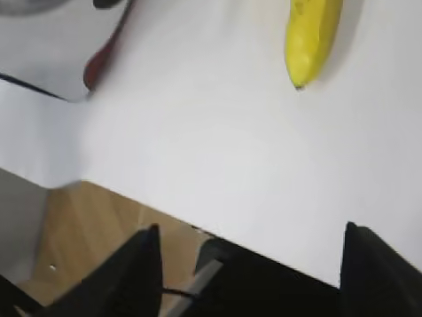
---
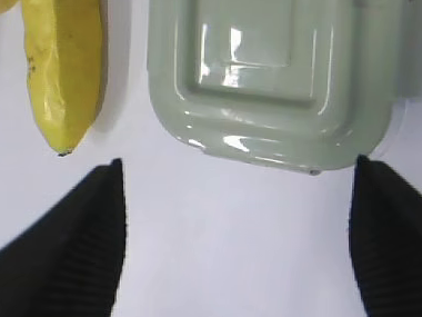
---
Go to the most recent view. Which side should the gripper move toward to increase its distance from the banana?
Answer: right
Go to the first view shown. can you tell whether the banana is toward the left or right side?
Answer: right
